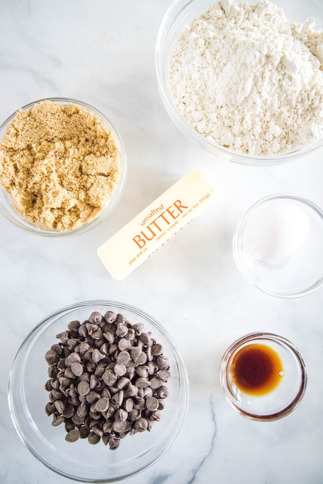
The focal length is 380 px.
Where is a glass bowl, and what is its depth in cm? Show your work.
Position in the image: (278, 395)
Opposite edges: (245, 416), (289, 341)
Span in the image = sqrt((289 - 245)**2 + (416 - 341)**2) = 87 px
Physical span ~ 7.9 cm
Depth = focal length * physical span / span in the image = 380 * 7.9 / 87 = 34.5 cm
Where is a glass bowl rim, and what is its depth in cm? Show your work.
Position in the image: (263, 337)
Opposite edges: (237, 339), (288, 414)
Span in the image = sqrt((288 - 237)**2 + (414 - 339)**2) = 91 px
Physical span ~ 7.9 cm
Depth = focal length * physical span / span in the image = 380 * 7.9 / 91 = 33.0 cm
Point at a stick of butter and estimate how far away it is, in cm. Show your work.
Position in the image: (156, 224)
Opposite edges: (106, 267), (207, 180)
Span in the image = sqrt((207 - 106)**2 + (267 - 180)**2) = 133 px
Physical span ~ 11.3 cm
Depth = focal length * physical span / span in the image = 380 * 11.3 / 133 = 32.3 cm
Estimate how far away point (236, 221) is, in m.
0.362
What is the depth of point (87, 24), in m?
0.355
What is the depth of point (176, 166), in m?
0.359
